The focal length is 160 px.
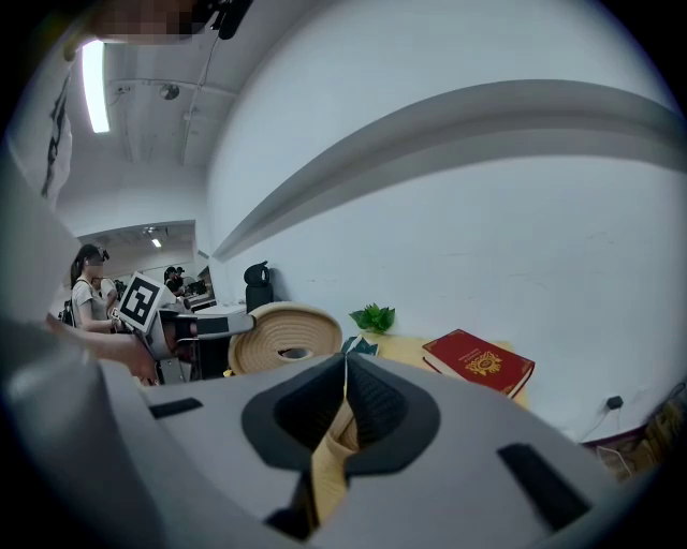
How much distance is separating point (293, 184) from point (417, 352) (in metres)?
0.92

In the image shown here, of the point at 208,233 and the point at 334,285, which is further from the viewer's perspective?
the point at 208,233

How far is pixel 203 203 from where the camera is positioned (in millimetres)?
2196

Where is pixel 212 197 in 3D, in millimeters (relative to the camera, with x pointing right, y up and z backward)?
(-1942, 1115, -1844)

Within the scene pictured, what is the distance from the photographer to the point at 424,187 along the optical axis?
19.12 inches

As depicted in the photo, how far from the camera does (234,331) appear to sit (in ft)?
0.61

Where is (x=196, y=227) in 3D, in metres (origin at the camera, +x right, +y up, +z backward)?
(-2.552, 0.797, -2.163)

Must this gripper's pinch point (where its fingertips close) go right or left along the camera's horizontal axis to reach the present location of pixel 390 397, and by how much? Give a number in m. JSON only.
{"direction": "right", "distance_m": 0.029}

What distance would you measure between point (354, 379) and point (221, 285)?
10.337 feet

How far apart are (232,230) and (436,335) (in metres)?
1.67

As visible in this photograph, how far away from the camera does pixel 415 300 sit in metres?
0.58

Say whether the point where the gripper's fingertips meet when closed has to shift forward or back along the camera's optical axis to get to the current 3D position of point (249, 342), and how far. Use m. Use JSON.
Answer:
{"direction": "forward", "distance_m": 0.121}

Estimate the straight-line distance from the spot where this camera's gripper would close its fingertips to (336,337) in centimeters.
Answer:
23.3

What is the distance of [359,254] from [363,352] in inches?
15.69

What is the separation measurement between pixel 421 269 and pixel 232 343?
576mm

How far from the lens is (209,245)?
7.477 feet

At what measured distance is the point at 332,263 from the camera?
81.3cm

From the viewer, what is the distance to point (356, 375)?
93mm

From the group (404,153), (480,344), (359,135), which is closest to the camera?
(480,344)

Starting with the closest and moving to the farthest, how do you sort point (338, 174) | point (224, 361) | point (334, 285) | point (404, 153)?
point (224, 361) < point (404, 153) < point (338, 174) < point (334, 285)

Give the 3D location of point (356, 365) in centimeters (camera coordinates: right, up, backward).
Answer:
(0.7, -5.6, -9.2)

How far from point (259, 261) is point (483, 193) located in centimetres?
155.9

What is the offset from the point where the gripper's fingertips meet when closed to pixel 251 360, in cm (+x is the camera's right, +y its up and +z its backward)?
(-14.9, -9.3, -12.4)

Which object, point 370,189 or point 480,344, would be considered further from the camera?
point 370,189

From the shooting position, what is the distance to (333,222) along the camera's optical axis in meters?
0.76

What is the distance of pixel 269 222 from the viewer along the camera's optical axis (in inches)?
44.45

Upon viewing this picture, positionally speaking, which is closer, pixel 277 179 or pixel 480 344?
pixel 480 344
